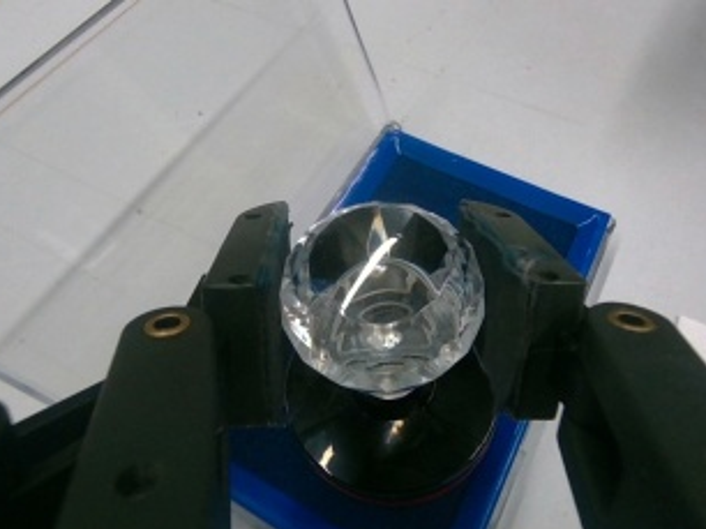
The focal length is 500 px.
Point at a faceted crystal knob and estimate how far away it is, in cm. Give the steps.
Position in the image: (414, 338)
Edge pixels: (294, 341), (472, 252)
Span in pixels = sqrt((472 - 294)^2 + (341 - 252)^2) = 199 px
Actual span: about 3.8 cm
Depth = focal length * actual span / span in pixels = 500 * 3.8 / 199 = 9.5 cm
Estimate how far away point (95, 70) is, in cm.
22.8
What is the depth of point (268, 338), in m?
0.09
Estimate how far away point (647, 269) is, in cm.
17.3
